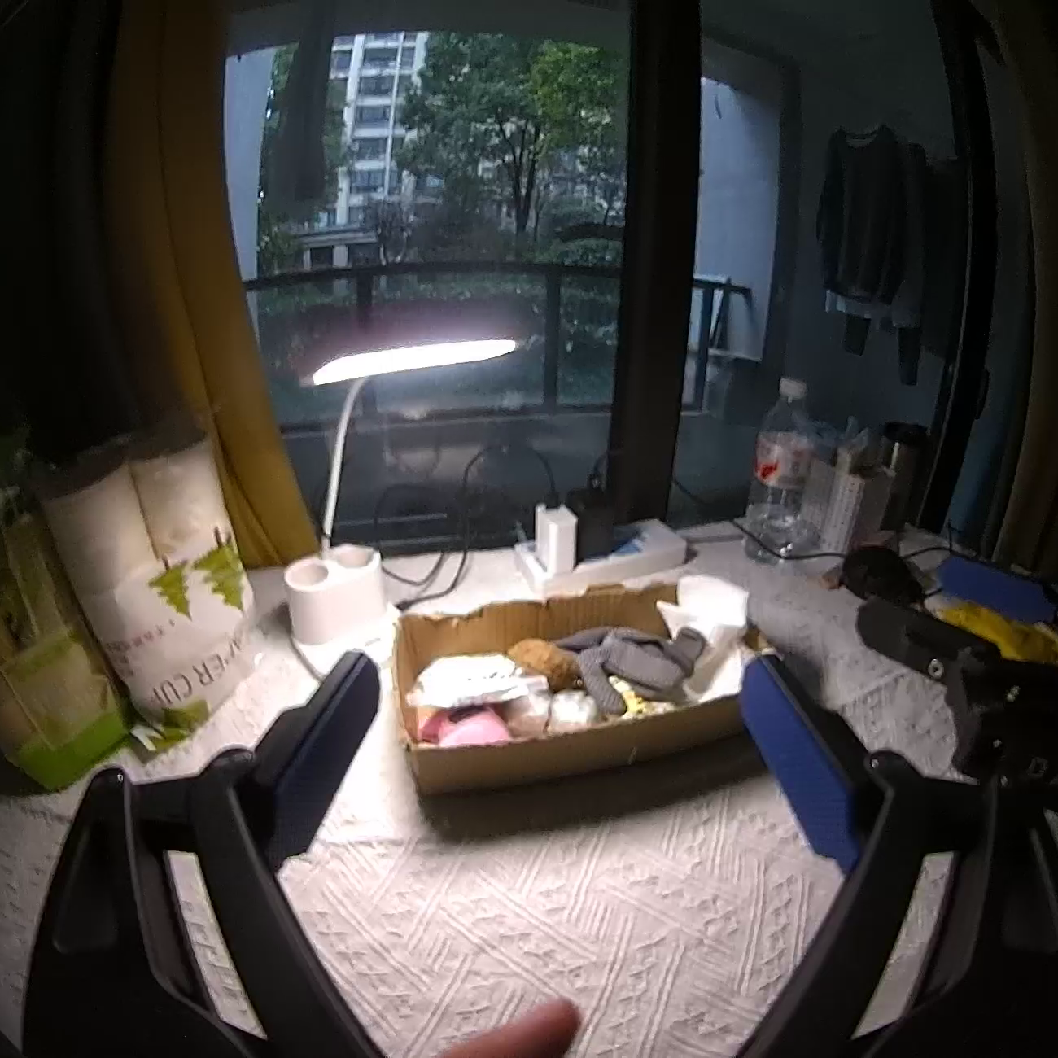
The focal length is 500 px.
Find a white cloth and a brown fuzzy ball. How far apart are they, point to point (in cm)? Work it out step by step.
White cloth: pixel (711, 610), depth ≈ 36.2 cm
Brown fuzzy ball: pixel (544, 657), depth ≈ 33.3 cm
Gap in the image plane ≈ 12.9 cm
Depth gap = 36.2 - 33.3 = 2.9 cm
Distance = √(gap in the image plane² + depth gap²) = √(12.9² + 2.9²) = 13.2 cm
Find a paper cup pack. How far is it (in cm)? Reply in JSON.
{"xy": [161, 586], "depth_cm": 26.2}
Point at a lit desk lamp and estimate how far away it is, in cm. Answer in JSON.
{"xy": [335, 581], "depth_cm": 38.7}
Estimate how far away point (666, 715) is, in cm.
28.3
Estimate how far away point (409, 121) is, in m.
0.41
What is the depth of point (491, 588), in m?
0.52
